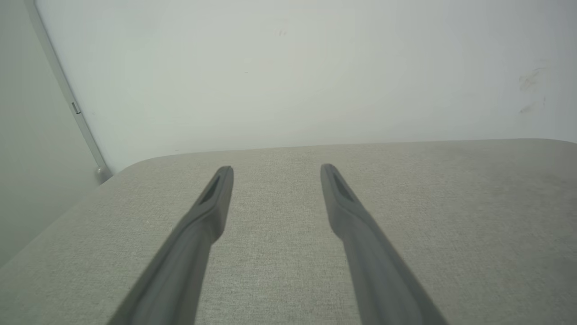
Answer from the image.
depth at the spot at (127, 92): 0.67 meters
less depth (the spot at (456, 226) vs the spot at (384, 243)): the spot at (384, 243)
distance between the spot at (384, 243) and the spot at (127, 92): 0.83 meters
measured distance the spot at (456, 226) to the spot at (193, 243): 0.31 meters
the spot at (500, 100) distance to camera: 0.65 meters
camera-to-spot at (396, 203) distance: 0.31 meters
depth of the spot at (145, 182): 0.42 meters
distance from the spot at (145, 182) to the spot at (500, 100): 0.97 meters
